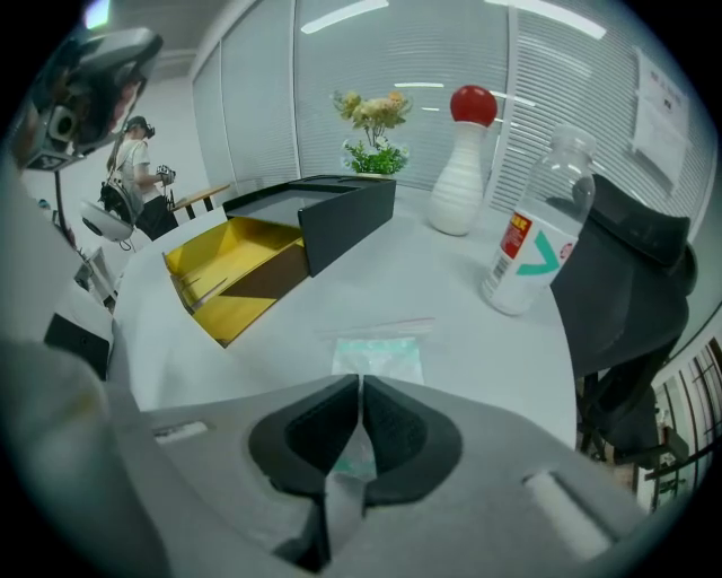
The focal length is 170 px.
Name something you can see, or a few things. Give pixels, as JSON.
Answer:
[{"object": "clear water bottle", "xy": [530, 243]}, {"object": "clear plastic bag", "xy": [377, 356]}]

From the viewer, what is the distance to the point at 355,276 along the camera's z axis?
0.202 m

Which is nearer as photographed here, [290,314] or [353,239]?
[290,314]

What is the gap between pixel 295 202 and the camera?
0.231 metres

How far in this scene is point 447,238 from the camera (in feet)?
0.947

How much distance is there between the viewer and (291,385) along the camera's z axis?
0.109 meters

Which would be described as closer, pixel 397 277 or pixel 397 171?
pixel 397 277

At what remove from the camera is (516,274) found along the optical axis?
0.127 m

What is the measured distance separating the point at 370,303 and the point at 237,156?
2101 mm

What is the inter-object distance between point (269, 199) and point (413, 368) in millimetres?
341

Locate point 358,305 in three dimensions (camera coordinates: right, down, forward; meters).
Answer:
(-0.004, 0.014, 0.168)

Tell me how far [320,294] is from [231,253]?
18.9cm

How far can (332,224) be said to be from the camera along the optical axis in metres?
0.194

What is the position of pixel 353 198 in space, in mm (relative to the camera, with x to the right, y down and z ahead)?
(-11, -124, 210)

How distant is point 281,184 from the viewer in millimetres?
295

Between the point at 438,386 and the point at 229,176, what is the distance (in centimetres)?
251.2

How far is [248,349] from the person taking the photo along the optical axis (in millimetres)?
127

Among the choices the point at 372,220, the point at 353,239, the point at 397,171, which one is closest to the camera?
the point at 353,239
